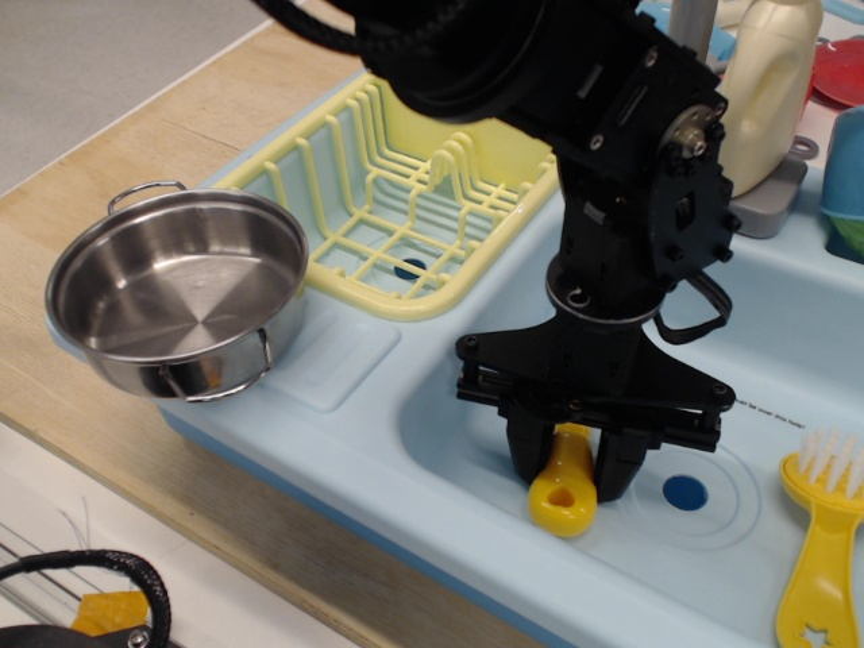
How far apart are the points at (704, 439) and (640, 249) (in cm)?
9.9
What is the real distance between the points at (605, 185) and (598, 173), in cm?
0.7
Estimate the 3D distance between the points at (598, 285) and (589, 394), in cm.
5.2
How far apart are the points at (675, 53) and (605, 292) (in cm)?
8.5
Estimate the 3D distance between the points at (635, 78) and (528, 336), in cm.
14.0
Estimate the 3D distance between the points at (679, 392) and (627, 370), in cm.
2.6
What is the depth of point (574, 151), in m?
0.198
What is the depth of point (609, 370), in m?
0.289
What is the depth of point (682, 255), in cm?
25.0
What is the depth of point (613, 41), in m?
0.189
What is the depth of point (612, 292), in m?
0.259
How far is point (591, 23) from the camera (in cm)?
18.0
